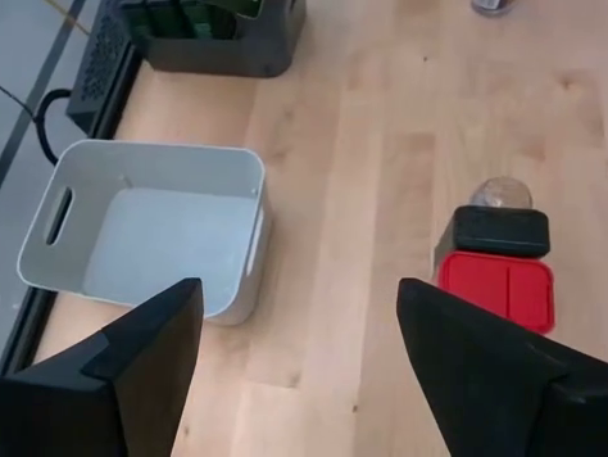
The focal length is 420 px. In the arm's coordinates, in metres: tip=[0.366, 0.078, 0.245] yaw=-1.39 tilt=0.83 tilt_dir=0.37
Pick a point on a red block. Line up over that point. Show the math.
Red block: pixel (507, 284)
Going straight down, the gripper lands at: (337, 390)
Offset right in the picture ≈ 0.112 m
Offset up in the picture ≈ 0.052 m
Picture right, in the arm's axes = (cos(yaw), sin(yaw)) = (cos(-1.39), sin(-1.39)) = (0.180, -0.984)
Picture up, in the arm's axes = (-sin(yaw), cos(yaw)) = (0.984, 0.180)
Move = offset right × picture right + offset up × picture up = 0.112 × (0.180, -0.984) + 0.052 × (0.984, 0.180) = (0.071, -0.101) m
New position = tip + move = (0.366, 0.078) + (0.071, -0.101) = (0.437, -0.023) m
Distance to move = √(0.071² + (-0.101)²) = 0.123 m
Lined up before the move (within 0.02 m)? 0.123 ≥ 0.02, so no
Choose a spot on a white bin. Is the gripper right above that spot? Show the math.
White bin: pixel (150, 220)
Going straight down, the gripper lands at: (337, 390)
Offset right in the picture ≈ -0.174 m
Offset up in the picture ≈ 0.163 m
Picture right, in the arm's axes = (cos(yaw), sin(yaw)) = (cos(-1.39), sin(-1.39)) = (0.180, -0.984)
Picture up, in the arm's axes = (-sin(yaw), cos(yaw)) = (0.984, 0.180)
Move = offset right × picture right + offset up × picture up = -0.174 × (0.180, -0.984) + 0.163 × (0.984, 0.180) = (0.129, 0.201) m
New position = tip + move = (0.366, 0.078) + (0.129, 0.201) = (0.495, 0.279) m
Distance to move = √(0.129² + 0.201²) = 0.239 m
Lined up (within 0.02 m)? 0.239 ≥ 0.02, so no
